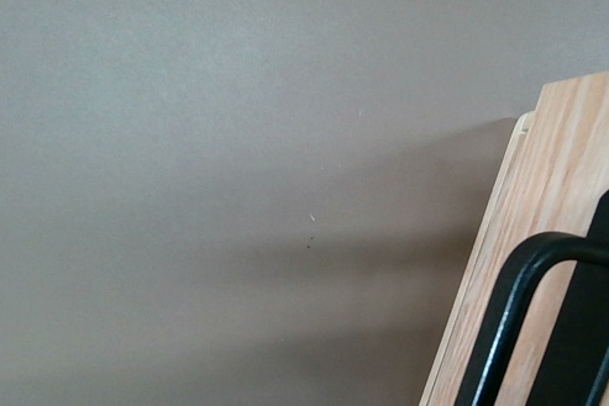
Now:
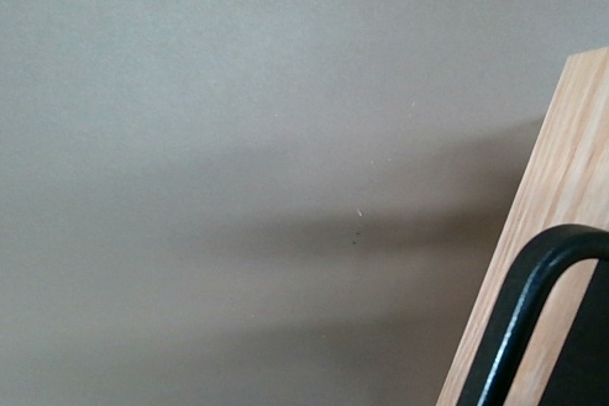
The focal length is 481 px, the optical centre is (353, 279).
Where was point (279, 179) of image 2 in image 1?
[234, 186]
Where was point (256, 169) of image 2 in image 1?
[210, 177]
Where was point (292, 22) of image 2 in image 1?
[240, 37]
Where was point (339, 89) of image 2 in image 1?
[288, 99]
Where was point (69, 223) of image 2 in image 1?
[27, 233]
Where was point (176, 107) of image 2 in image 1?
[130, 119]
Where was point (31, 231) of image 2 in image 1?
out of view
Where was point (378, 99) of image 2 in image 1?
[326, 108]
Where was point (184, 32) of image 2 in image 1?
[136, 47]
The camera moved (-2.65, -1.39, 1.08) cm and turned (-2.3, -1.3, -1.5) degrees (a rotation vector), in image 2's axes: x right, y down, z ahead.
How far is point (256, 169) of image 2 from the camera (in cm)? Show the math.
Same point in image 1: (210, 177)
Lens distortion: small
With the camera's turn undone = (210, 177) rotated by (2.3, 1.3, 1.5) degrees = (223, 154)
Shift in x = 223 − 256 = -33 px
Pixels from centre = 223 − 353 = -130 px
Depth = (focal length × move right − pixels from centre × move ahead) / shift = (481 × (-2.65) − (-130) × 1.08) / (-33) = (-1274.65 − (-140.4)) / (-33) = -1134.25 / (-33) = 34.4 cm
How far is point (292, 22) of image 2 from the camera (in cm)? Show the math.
Same point in image 1: (240, 37)
Lens distortion: small
With the camera's turn undone = (240, 37) rotated by (2.3, 1.3, 1.5) degrees = (256, 11)
Shift in x = 256 − 292 = -36 px
Pixels from centre = 256 − 353 = -97 px
Depth = (focal length × move right − pixels from centre × move ahead) / shift = (481 × (-2.65) − (-97) × 1.08) / (-36) = (-1274.65 − (-104.76)) / (-36) = -1169.89 / (-36) = 32.5 cm
